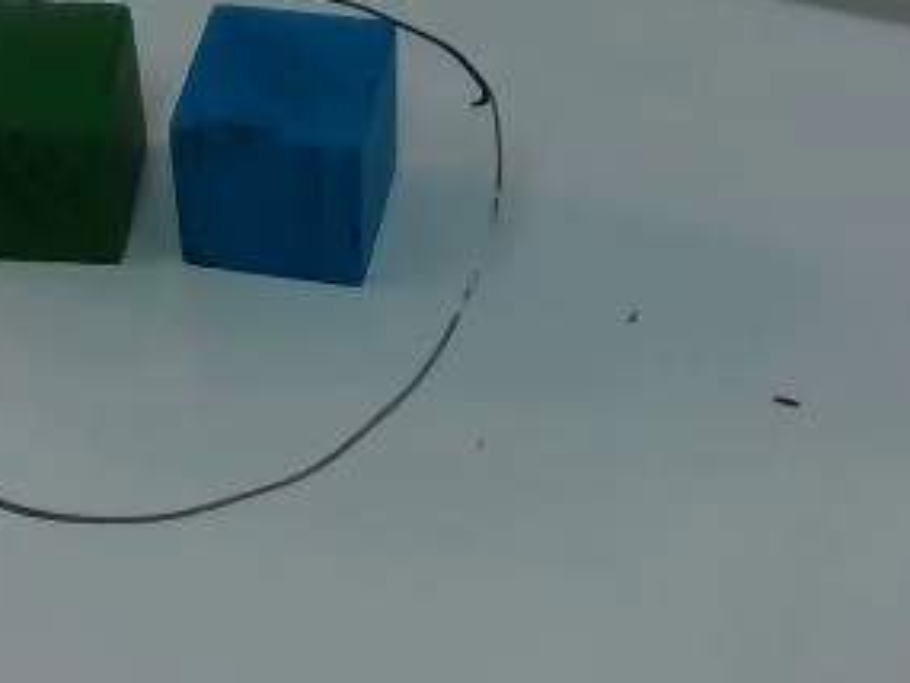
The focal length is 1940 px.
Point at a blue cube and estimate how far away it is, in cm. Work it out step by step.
Pixel: (288, 142)
Opposite edges: (266, 276), (299, 10)
Span in pixels = √((299 - 266)² + (276 - 10)²) = 268 px
Actual span ≈ 6.9 cm
Distance = focal length · actual span / span in pixels = 1940 · 6.9 / 268 = 49.9 cm
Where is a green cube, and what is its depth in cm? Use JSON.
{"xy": [33, 129], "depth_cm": 47.4}
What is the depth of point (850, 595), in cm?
43.7
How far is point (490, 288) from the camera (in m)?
0.503
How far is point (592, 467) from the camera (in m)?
0.463
